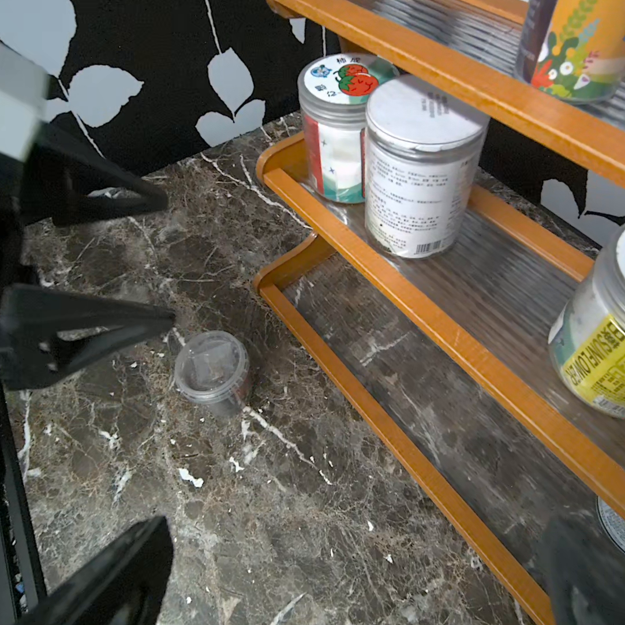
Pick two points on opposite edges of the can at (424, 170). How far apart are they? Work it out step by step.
Real size ≈ 7.7 cm
Edge pixels: (365, 156), (472, 182)
Size in the image = √((472 - 365)² + (182 - 156)²) = 110 px
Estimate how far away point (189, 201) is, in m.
0.606
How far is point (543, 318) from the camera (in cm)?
29.1
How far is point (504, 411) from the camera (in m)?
0.411
